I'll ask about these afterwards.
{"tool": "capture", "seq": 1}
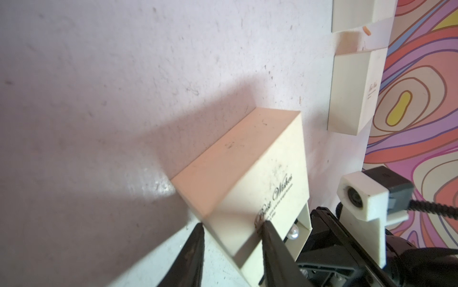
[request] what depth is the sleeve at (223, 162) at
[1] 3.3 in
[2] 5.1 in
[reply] 1
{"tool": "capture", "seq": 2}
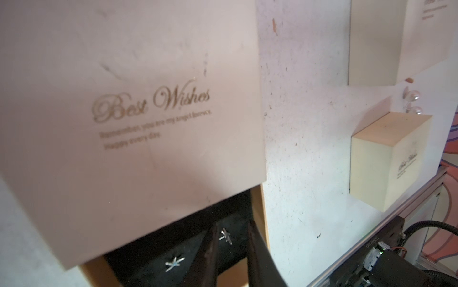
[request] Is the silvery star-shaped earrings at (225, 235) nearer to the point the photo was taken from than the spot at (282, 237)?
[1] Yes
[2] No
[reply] 1
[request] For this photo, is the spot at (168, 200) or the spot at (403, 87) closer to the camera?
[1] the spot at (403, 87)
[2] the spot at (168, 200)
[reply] 2
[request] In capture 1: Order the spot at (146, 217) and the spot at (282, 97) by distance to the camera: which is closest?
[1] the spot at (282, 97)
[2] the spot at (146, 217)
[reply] 2
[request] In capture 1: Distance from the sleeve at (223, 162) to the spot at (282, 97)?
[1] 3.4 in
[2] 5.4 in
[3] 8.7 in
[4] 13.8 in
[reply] 1
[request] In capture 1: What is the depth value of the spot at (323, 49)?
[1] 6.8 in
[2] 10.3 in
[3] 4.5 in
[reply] 1
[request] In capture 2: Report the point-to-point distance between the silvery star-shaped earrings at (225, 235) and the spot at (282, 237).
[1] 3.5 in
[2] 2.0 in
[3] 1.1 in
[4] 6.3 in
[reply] 1
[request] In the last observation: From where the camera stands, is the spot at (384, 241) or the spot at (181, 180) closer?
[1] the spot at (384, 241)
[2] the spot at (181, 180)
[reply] 2
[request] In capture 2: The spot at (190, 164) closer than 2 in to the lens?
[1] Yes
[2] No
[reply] 2
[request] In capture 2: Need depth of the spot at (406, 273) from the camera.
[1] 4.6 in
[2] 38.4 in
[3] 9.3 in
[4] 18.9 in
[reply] 3
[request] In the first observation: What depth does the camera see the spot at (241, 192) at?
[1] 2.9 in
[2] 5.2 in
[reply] 1
